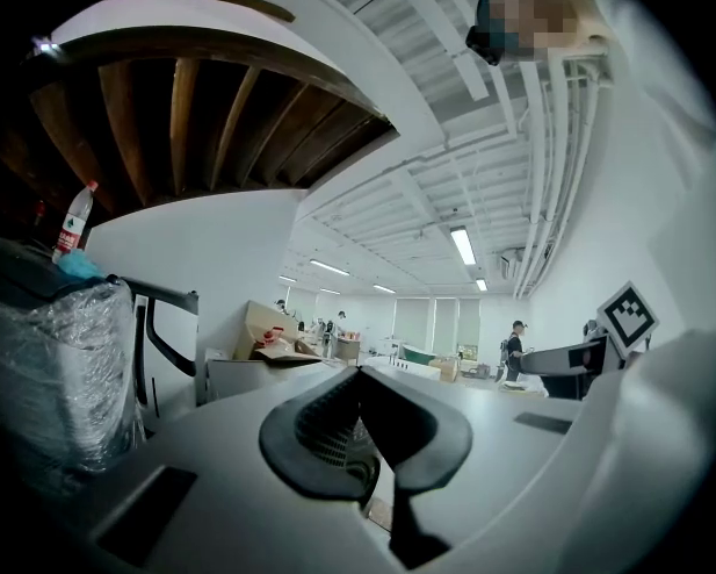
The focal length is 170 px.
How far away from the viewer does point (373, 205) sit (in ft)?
7.17

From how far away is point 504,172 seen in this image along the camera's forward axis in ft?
4.00

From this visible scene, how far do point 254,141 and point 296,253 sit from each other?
338.4 centimetres

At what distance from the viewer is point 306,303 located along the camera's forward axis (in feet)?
18.03

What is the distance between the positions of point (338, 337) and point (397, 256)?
3.11 meters

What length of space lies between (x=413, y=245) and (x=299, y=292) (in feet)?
12.18

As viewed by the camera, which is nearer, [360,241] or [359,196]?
[359,196]

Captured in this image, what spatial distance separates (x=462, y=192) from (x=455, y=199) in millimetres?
136

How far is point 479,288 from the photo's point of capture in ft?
13.68

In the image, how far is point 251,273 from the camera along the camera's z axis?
1.50 meters

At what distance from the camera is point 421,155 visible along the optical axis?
1.09 metres

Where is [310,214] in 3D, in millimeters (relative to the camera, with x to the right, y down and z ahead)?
(-623, -953, 2152)

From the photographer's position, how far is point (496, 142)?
0.76m

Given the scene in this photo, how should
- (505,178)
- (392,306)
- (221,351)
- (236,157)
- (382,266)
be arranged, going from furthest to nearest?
(392,306)
(382,266)
(505,178)
(221,351)
(236,157)

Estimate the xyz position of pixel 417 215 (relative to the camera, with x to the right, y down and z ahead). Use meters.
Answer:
(0.816, -0.981, 2.244)

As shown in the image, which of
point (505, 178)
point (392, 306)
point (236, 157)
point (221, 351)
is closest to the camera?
point (236, 157)

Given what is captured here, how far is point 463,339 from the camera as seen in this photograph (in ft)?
15.14

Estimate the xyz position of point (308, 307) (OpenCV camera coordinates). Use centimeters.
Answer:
(-160.6, 65.9, 550.6)

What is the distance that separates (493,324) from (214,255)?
5998mm

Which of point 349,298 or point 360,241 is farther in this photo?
point 349,298

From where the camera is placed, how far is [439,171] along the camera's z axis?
145.5 cm

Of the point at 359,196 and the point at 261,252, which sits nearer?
the point at 261,252

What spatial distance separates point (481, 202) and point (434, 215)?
1.923 ft
